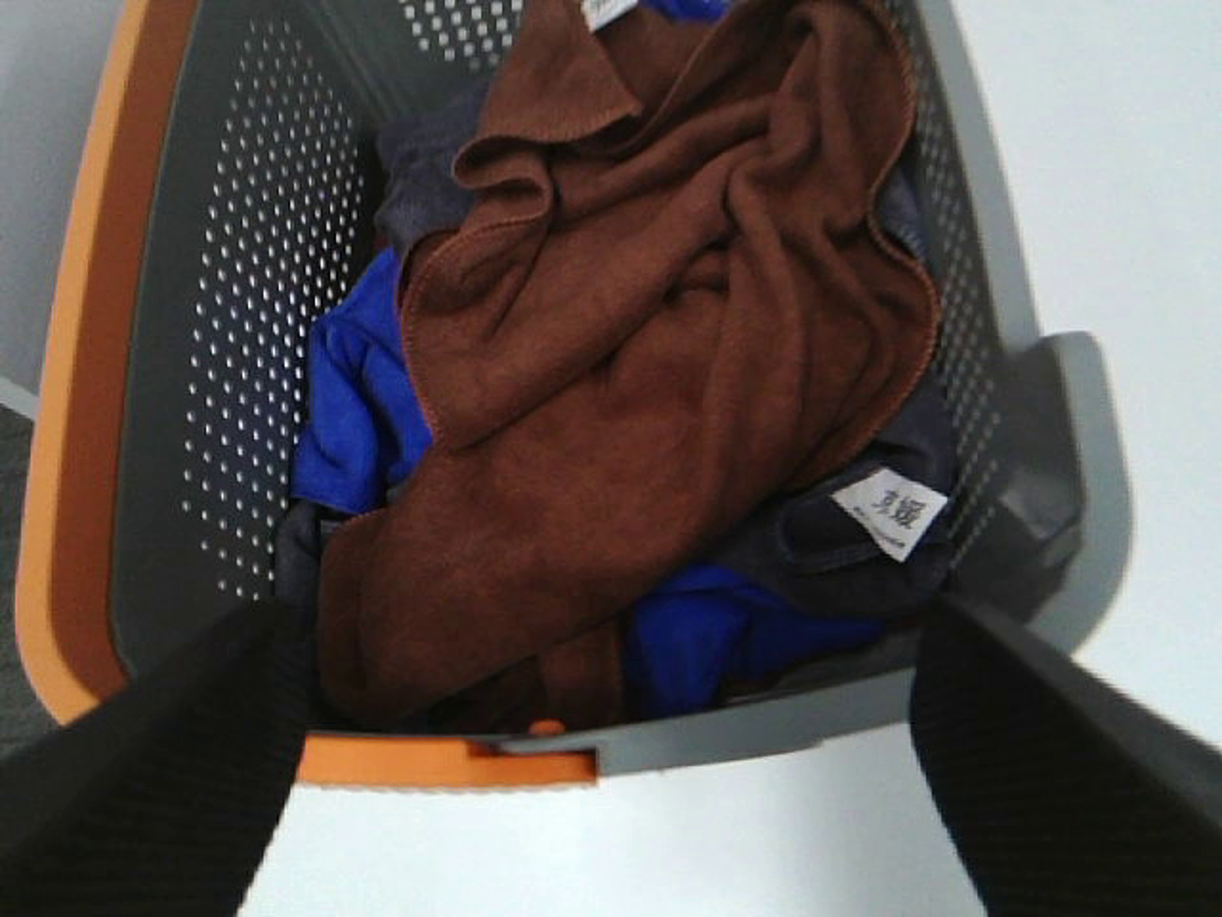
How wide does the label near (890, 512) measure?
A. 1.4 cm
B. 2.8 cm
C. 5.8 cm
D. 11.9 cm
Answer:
B
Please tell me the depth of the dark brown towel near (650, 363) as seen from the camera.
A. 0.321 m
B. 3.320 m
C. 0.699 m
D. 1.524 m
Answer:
A
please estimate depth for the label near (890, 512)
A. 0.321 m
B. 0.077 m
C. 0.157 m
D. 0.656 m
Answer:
A
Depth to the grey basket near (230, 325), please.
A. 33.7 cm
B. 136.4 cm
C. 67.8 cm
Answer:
A
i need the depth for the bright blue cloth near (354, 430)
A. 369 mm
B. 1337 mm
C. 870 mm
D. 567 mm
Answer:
A
